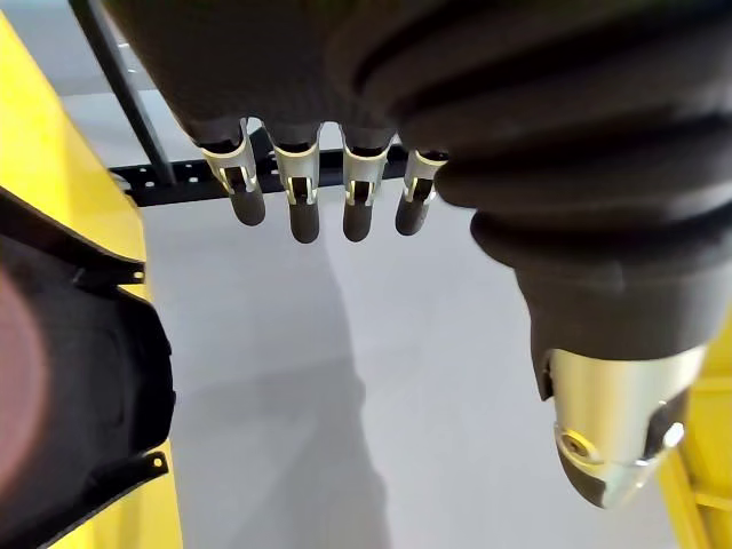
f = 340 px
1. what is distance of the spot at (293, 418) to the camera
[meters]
0.518 meters.
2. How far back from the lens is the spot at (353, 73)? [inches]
2.5 inches.
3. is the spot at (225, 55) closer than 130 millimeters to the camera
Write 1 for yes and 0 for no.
1
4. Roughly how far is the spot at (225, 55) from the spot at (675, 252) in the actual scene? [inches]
3.7 inches.
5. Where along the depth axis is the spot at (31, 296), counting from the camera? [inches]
6.7 inches.
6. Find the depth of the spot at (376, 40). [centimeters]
5.4 centimeters.
